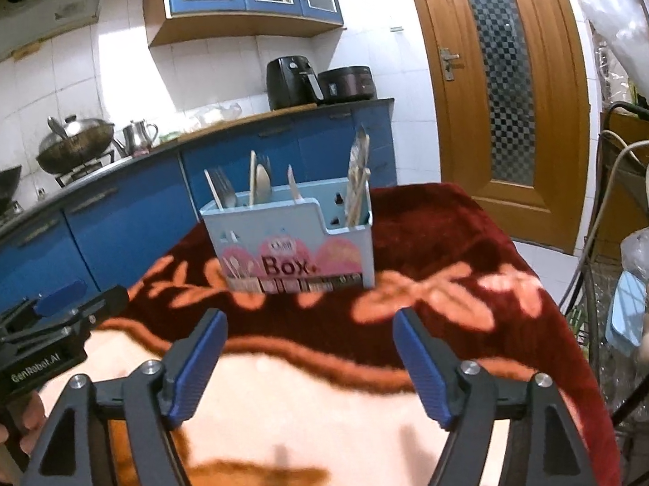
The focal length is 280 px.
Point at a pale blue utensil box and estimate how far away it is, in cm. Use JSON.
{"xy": [284, 244], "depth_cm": 29.4}
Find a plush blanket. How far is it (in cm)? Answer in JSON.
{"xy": [309, 420], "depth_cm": 16.9}
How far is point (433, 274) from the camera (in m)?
0.314
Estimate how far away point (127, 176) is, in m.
0.630
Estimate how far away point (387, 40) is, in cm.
124.3
